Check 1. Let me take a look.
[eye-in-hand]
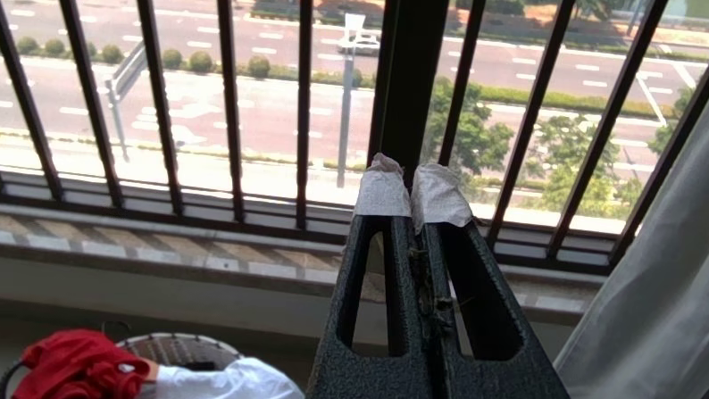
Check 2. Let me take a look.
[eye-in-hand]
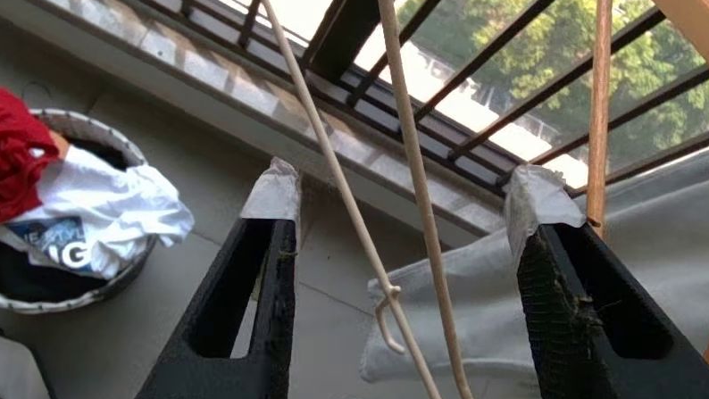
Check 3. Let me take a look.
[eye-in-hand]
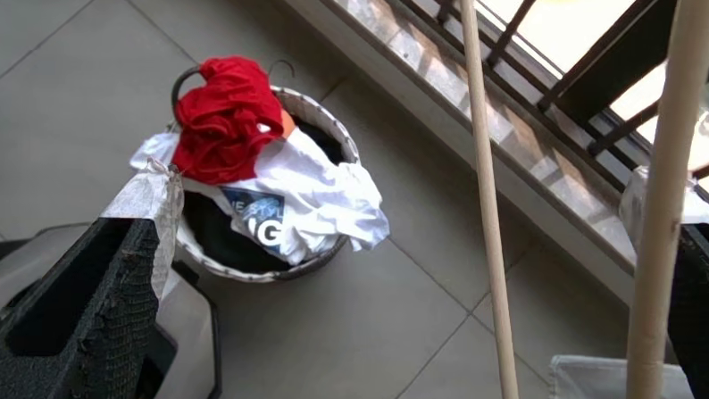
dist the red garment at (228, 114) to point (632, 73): 64.9 centimetres
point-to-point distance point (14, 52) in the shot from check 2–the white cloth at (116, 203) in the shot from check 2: 62.4 centimetres
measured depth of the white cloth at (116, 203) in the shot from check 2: 100.7 centimetres
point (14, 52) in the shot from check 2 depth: 135.5 centimetres
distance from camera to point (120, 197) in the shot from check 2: 101.3 centimetres
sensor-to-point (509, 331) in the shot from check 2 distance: 64.4 centimetres
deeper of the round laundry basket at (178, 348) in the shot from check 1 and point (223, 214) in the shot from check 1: Point (223, 214) in the shot from check 1
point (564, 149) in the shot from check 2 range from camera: 115.6 centimetres
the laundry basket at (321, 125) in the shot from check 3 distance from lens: 109.4 centimetres
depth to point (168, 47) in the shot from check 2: 119.0 centimetres
